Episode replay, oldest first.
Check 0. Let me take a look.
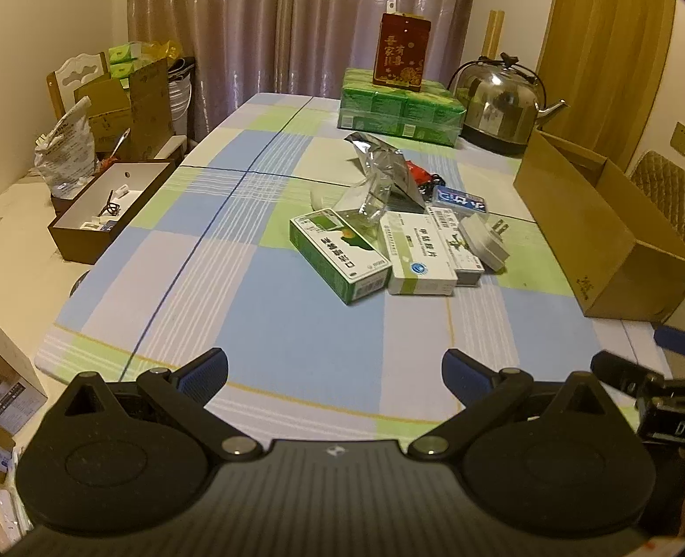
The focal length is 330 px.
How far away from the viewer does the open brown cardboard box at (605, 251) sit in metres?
0.308 meters

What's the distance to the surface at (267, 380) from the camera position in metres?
0.253 meters

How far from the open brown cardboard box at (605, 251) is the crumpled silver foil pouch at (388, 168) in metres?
0.311 meters

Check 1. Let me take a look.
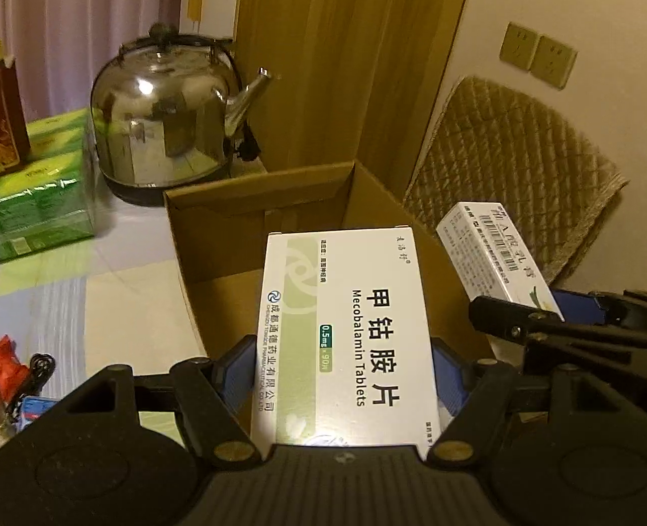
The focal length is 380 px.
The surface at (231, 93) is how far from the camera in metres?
0.473 meters

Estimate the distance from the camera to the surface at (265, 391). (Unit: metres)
0.126 meters

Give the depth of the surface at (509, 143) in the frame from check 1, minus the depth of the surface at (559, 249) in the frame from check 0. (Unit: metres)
0.207 meters

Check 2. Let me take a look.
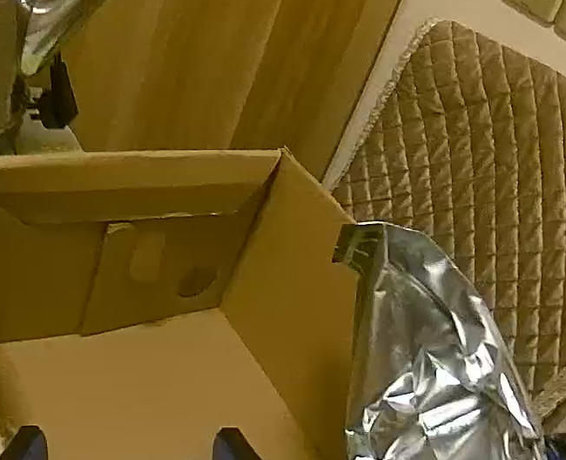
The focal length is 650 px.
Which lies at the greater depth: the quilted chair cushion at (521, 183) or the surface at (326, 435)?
the quilted chair cushion at (521, 183)

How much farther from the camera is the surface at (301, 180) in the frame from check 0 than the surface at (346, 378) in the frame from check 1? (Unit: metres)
0.350 meters

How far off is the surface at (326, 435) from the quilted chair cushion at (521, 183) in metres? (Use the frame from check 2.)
0.419 meters

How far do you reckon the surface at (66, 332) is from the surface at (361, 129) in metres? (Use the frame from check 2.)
0.631 meters

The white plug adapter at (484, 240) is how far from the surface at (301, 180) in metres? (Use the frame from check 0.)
0.279 meters

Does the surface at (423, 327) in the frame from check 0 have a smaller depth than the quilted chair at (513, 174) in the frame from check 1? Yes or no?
yes

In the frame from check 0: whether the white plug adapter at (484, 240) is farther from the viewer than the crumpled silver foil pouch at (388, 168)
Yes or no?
no

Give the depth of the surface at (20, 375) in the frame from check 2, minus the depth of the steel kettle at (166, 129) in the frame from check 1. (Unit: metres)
-0.120 meters

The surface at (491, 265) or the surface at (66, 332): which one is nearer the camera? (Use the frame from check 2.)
the surface at (66, 332)

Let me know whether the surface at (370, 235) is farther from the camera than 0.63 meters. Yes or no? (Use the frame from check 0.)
no

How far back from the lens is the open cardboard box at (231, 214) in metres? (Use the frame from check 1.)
0.368 meters

